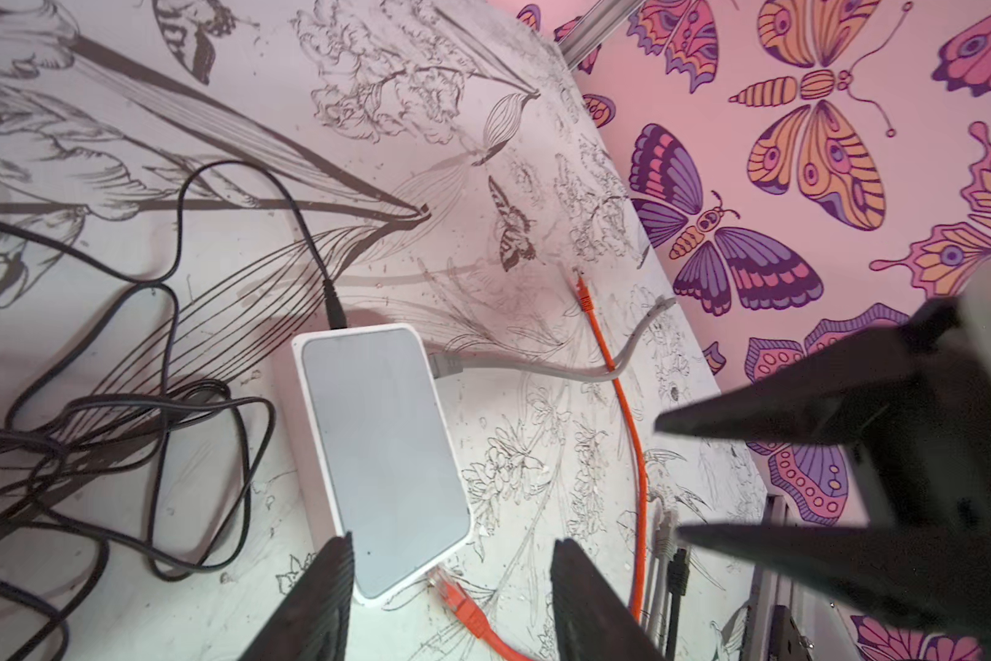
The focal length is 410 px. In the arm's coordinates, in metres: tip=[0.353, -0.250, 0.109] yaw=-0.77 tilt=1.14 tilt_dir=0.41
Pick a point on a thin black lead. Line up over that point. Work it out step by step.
Thin black lead: at (333, 305)
Spot straight below the gripper: (282, 577)
Offset right in the picture ≈ -0.004 m
Offset up in the picture ≈ 0.106 m
Picture right, in the arm's axes = (cos(yaw), sin(yaw)) = (cos(-0.77), sin(-0.77)) = (0.718, -0.696)
Picture up, in the arm's axes = (-sin(yaw), cos(yaw)) = (0.696, 0.718)
Move = offset right · picture right + offset up · picture up = -0.004 · (0.718, -0.696) + 0.106 · (0.696, 0.718) = (0.071, 0.079) m
Goal = tip + move = (0.353, -0.250) + (0.071, 0.079) = (0.424, -0.171) m
Distance to move = √(0.071² + 0.079²) = 0.106 m
Already lined up (within 0.02 m)? 0.106 ≥ 0.02, so no
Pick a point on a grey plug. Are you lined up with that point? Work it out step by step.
Grey plug: at (447, 364)
Spot straight below the gripper: (282, 577)
Offset right in the picture ≈ 0.068 m
Offset up in the picture ≈ 0.099 m
Picture right, in the arm's axes = (cos(yaw), sin(yaw)) = (cos(-0.77), sin(-0.77)) = (0.718, -0.696)
Picture up, in the arm's axes = (-sin(yaw), cos(yaw)) = (0.696, 0.718)
Move = offset right · picture right + offset up · picture up = 0.068 · (0.718, -0.696) + 0.099 · (0.696, 0.718) = (0.118, 0.024) m
Goal = tip + move = (0.353, -0.250) + (0.118, 0.024) = (0.471, -0.226) m
Distance to move = √(0.118² + 0.024²) = 0.120 m
Lined up (within 0.02 m)? 0.120 ≥ 0.02, so no
